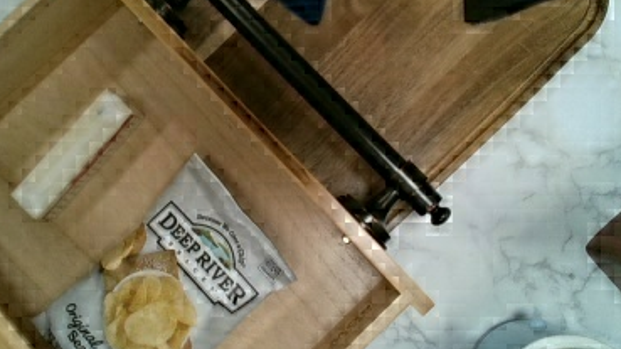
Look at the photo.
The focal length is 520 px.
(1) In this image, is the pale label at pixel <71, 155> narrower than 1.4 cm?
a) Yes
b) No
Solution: b
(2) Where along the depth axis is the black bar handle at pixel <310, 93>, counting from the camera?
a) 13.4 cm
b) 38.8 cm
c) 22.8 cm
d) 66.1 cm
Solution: b
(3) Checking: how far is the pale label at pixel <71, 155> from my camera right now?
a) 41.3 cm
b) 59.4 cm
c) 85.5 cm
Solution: a
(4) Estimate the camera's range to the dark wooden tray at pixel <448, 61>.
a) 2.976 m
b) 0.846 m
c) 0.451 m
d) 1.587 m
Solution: c
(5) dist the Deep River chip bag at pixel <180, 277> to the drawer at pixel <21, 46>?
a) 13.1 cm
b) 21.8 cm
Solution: b
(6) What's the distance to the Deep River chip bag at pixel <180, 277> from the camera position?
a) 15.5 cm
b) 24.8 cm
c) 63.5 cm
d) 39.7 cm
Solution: d
